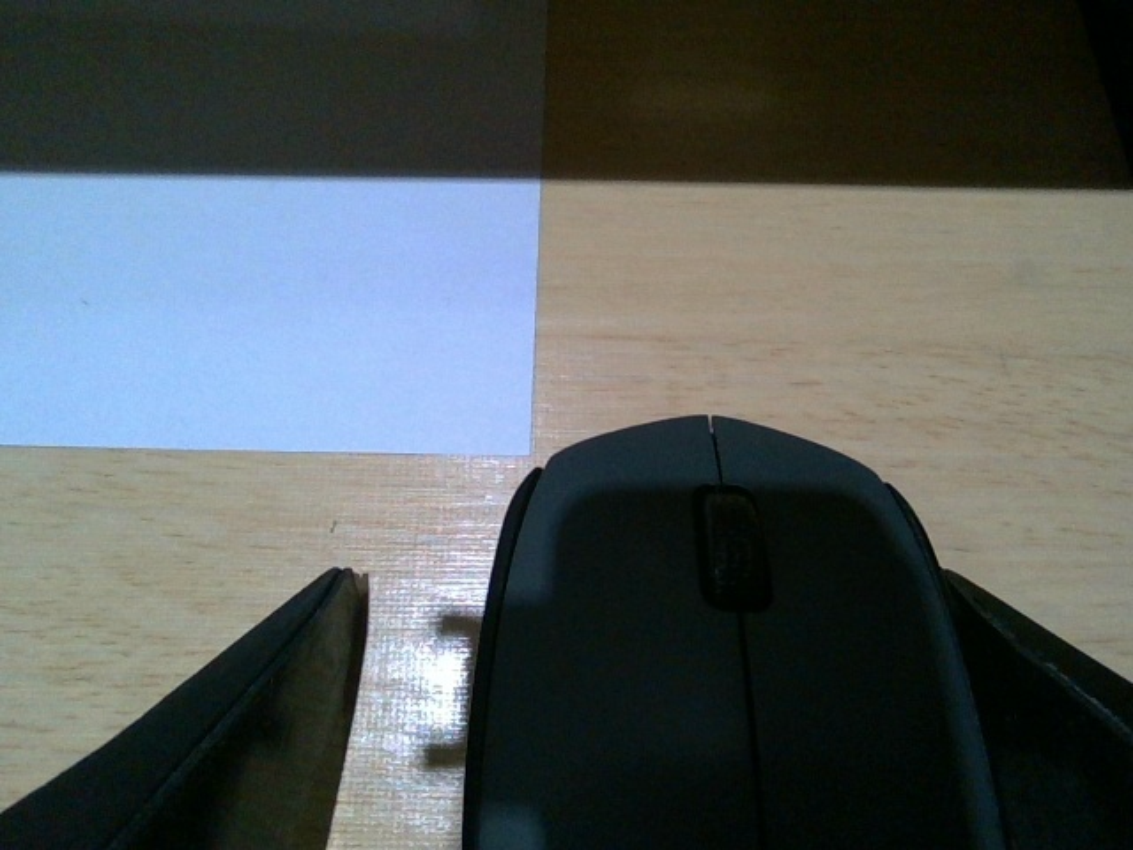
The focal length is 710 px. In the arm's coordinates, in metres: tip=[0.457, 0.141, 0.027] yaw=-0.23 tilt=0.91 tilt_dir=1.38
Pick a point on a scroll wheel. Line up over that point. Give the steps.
Scroll wheel: at (732, 549)
Where the gripper would land: (622, 591)
Error right in the image ≈ 0.014 m
Error up in the image ≈ 0.003 m
Image right, in the arm's axes = (cos(yaw), sin(yaw)) = (cos(-0.23), sin(-0.23)) = (0.974, -0.228)
Image up, in the arm's axes = (-sin(yaw), cos(yaw)) = (0.228, 0.974)
Move = error right × image right + error up × image up = 0.014 × (0.974, -0.228) + 0.003 × (0.228, 0.974) = (0.014, 0.000) m
New position = tip + move = (0.457, 0.141) + (0.014, 0.000) = (0.471, 0.141) m
Distance to move = √(0.014² + 0.000²) = 0.014 m
Already lined up (within 0.02 m)? 0.014 < 0.02, so yes
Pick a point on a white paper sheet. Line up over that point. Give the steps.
White paper sheet: at (266, 312)
Where the gripper would land: (622, 591)
Error right in the image ≈ -0.062 m
Error up in the image ≈ 0.048 m
Image right, in the arm's axes = (cos(yaw), sin(yaw)) = (cos(-0.23), sin(-0.23)) = (0.974, -0.228)
Image up, in the arm's axes = (-sin(yaw), cos(yaw)) = (0.228, 0.974)
Move = error right × image right + error up × image up = -0.062 × (0.974, -0.228) + 0.048 × (0.228, 0.974) = (-0.049, 0.061) m
New position = tip + move = (0.457, 0.141) + (-0.049, 0.061) = (0.408, 0.202) m
Distance to move = √((-0.049)² + 0.061²) = 0.078 m
Already lined up (within 0.02 m)? 0.078 ≥ 0.02, so no
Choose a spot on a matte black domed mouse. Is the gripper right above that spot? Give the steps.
Matte black domed mouse: at (724, 691)
Where the gripper would land: (622, 591)
Error right in the image ≈ 0.011 m
Error up in the image ≈ -0.014 m
Image right, in the arm's axes = (cos(yaw), sin(yaw)) = (cos(-0.23), sin(-0.23)) = (0.974, -0.228)
Image up, in the arm's axes = (-sin(yaw), cos(yaw)) = (0.228, 0.974)
Move = error right × image right + error up × image up = 0.011 × (0.974, -0.228) + (-0.014) × (0.228, 0.974) = (0.008, -0.016) m
New position = tip + move = (0.457, 0.141) + (0.008, -0.016) = (0.465, 0.125) m
Distance to move = √(0.008² + (-0.016)²) = 0.018 m
Lined up (within 0.02 m)? 0.018 < 0.02, so yes
